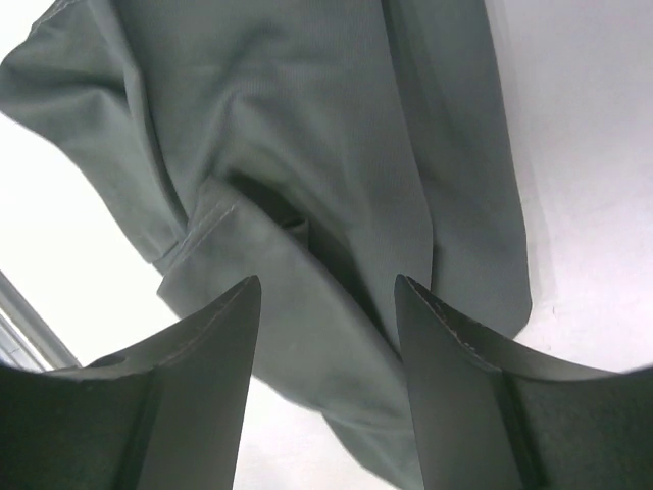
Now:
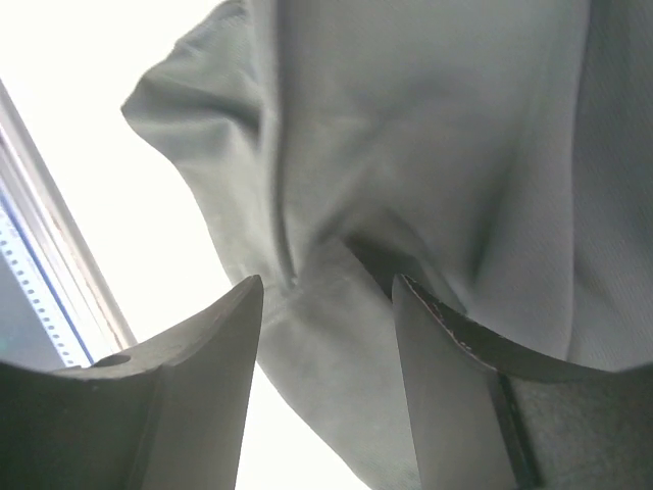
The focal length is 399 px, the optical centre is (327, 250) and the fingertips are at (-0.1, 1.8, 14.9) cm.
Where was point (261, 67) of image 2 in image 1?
[108, 31]
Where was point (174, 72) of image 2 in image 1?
[38, 54]
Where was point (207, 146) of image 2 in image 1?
[86, 121]
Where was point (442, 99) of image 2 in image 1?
[276, 40]
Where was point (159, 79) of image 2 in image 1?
[24, 62]
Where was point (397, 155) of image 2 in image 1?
[250, 95]
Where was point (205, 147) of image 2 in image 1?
[84, 122]
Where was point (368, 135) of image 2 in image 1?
[221, 79]
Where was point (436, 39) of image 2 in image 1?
out of view
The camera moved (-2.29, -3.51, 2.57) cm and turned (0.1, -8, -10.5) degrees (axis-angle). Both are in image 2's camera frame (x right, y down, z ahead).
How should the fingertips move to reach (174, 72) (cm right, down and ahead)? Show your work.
In image 1: (38, 54)
Lens distortion: small
With the camera's turn undone = (38, 54) rotated by (-0.1, 8, 10.5) degrees = (151, 29)
Disparity in y = 29 - 72 = -43 px
Pixels from centre = 29 - 250 = -221 px
Depth = (focal length · move down - pixels from centre · move ahead) / disparity = (399 · (-3.51) - (-221) · 2.57) / (-43) = (-1400.49 - (-567.97)) / (-43) = -832.52 / (-43) = 19.4 cm
Right of the camera = (x - centre x) · depth / focal length = (174 - 327) · 19.4 / 399 = -7.4 cm
Down from the camera = (y - centre y) · depth / focal length = (72 - 250) · 19.4 / 399 = -8.7 cm
Offset = (right, down, depth) - fingertips = (-7.4, -8.7, 19.4) - (-0.1, 1.8, 14.9) = (-7.3, -10.5, 4.5) cm
Is that point where the fingertips would close? no
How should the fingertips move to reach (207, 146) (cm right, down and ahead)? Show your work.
In image 1: (86, 121)
Lens distortion: small
With the camera's turn undone = (86, 121) rotated by (-0.1, 8, 10.5) degrees = (181, 96)
Disparity in y = 96 - 146 = -50 px
Pixels from centre = 96 - 250 = -154 px
Depth = (focal length · move down - pixels from centre · move ahead) / disparity = (399 · (-3.51) - (-154) · 2.57) / (-50) = (-1400.49 - (-395.78)) / (-50) = -1004.71 / (-50) = 20.1 cm
Right of the camera = (x - centre x) · depth / focal length = (207 - 327) · 20.1 / 399 = -6.0 cm
Down from the camera = (y - centre y) · depth / focal length = (146 - 250) · 20.1 / 399 = -5.2 cm
Offset = (right, down, depth) - fingertips = (-6.0, -5.2, 20.1) - (-0.1, 1.8, 14.9) = (-5.9, -7.0, 5.2) cm
Is that point where the fingertips would close? no
